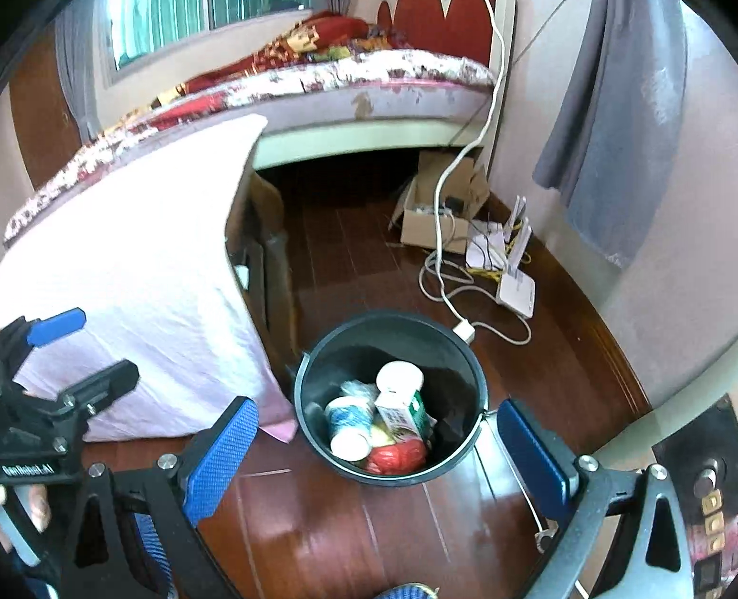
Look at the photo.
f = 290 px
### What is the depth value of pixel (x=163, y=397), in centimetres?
It's roughly 36.9 centimetres from the lens.

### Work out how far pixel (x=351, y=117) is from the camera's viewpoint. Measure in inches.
It's roughly 27.5 inches from the lens.

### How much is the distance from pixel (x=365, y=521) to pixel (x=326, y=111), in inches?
37.3 inches or so.

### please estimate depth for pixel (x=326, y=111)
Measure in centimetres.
Its depth is about 66.7 centimetres.

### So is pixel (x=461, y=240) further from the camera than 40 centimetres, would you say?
yes

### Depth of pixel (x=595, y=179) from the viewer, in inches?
About 14.9 inches from the camera.

